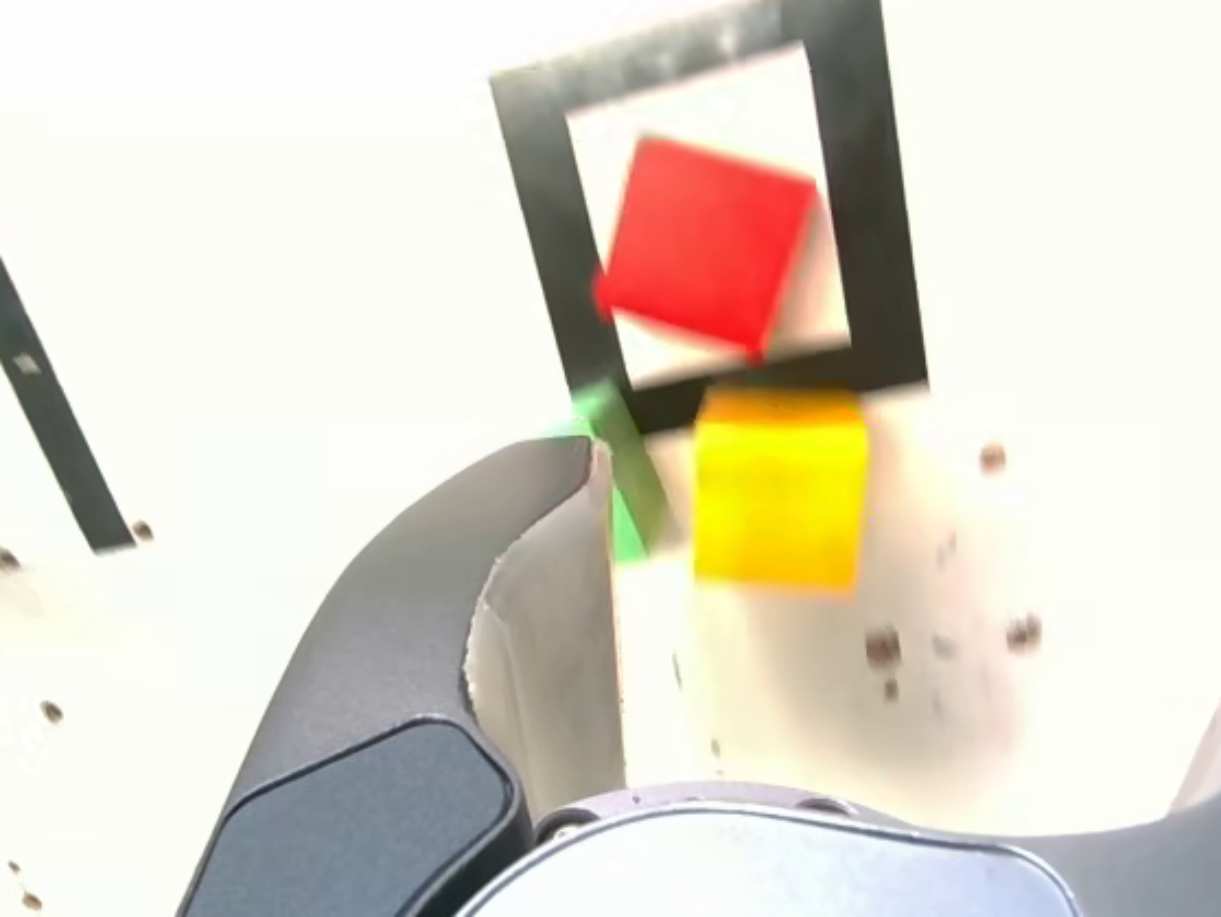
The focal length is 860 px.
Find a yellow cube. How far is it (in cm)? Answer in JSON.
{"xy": [782, 484], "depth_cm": 20.4}
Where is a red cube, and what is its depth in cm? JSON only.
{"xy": [707, 241], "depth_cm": 18.8}
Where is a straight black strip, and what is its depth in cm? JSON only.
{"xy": [3, 331], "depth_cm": 27.9}
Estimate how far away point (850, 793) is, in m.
0.281
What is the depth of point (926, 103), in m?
0.203
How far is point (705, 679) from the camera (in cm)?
27.6
